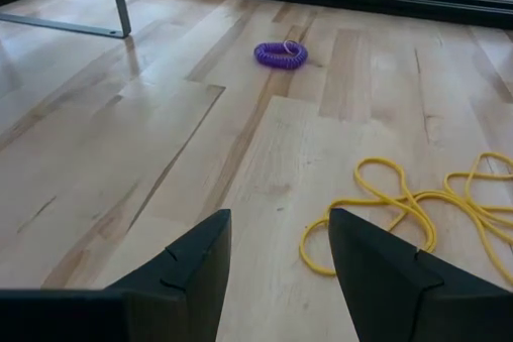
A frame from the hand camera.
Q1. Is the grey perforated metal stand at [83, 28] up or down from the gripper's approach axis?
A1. It's up in the gripper's frame.

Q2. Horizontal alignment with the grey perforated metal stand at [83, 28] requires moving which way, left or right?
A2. The answer is left.

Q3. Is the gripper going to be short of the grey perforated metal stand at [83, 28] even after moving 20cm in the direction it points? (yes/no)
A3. Yes

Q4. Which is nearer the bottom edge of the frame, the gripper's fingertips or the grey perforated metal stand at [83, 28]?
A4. The gripper's fingertips are nearer the bottom of the frame than the grey perforated metal stand at [83, 28].

